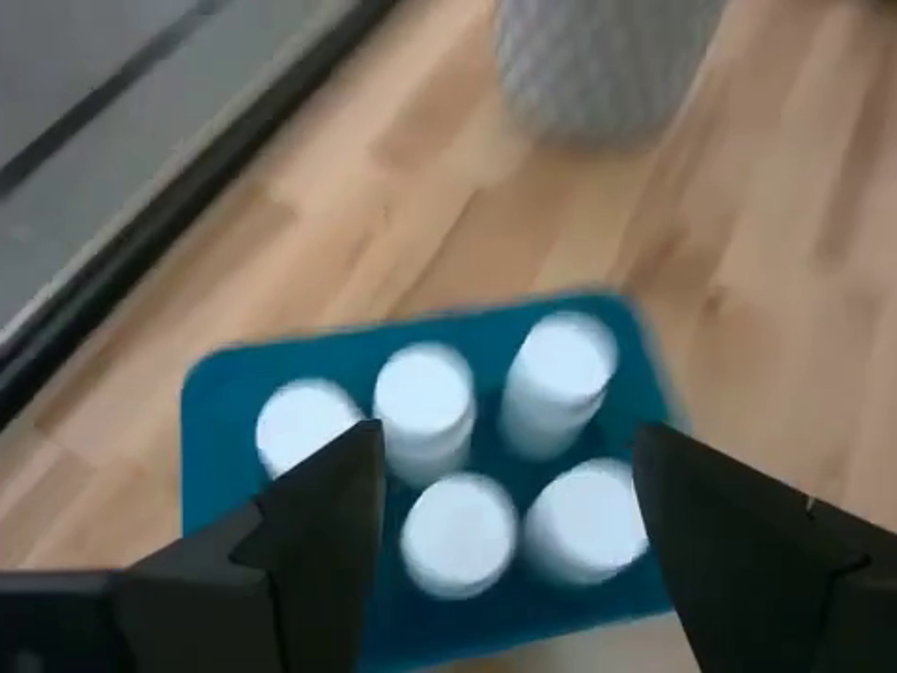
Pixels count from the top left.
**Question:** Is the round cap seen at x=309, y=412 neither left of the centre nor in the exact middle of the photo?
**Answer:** no

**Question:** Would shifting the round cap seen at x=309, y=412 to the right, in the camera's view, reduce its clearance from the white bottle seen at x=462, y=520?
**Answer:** yes

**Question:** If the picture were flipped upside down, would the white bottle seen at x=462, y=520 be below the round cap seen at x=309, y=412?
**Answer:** no

